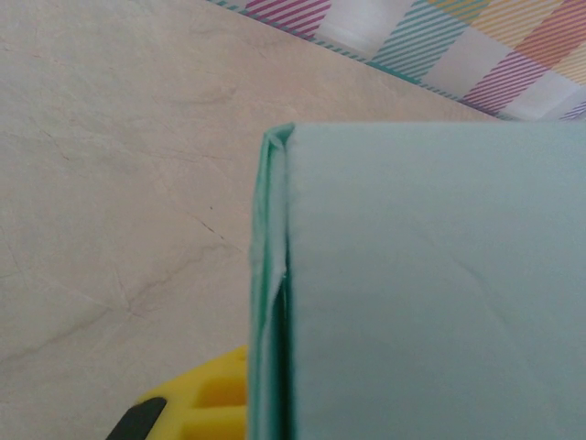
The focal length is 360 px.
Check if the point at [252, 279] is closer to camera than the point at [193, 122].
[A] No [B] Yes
B
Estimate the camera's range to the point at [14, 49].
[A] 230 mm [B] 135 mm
A
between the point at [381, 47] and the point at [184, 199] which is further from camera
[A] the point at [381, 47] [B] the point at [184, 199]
A
